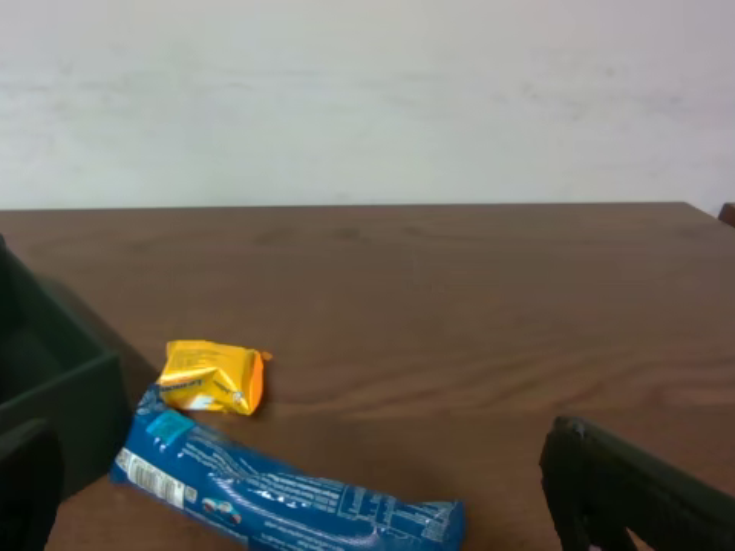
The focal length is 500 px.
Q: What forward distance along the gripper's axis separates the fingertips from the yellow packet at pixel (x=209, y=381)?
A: The fingertips would come level with the yellow packet at pixel (x=209, y=381) after a forward move of 0.180 metres.
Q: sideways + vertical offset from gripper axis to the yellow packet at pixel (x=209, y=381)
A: The alignment correction needed for the yellow packet at pixel (x=209, y=381) in the tool frame is 0.057 metres to the left and 0.118 metres down.
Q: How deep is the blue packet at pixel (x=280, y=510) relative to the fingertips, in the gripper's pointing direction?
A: Depth-wise, along the approach, the blue packet at pixel (x=280, y=510) lies in front of the fingers by 0.086 metres.
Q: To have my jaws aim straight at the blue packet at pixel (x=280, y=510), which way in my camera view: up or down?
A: To face the blue packet at pixel (x=280, y=510) head-on, the arm should shift in its camera frame down.
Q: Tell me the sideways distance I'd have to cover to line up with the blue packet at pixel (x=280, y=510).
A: Centering the tool tip on the blue packet at pixel (x=280, y=510) calls for a sideways translation of 0.008 metres to the left.
